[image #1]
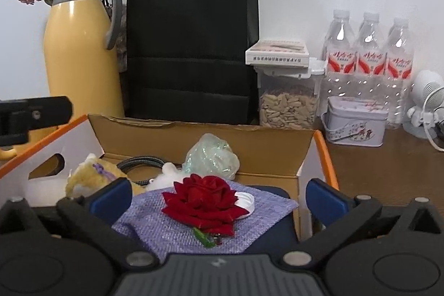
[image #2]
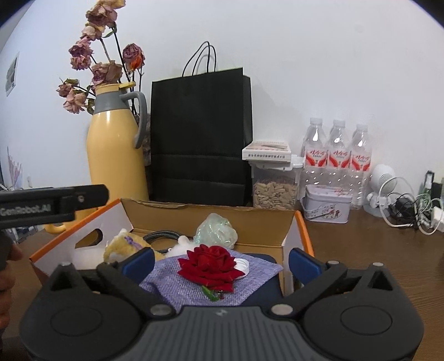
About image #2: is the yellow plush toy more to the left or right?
left
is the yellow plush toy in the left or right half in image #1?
left
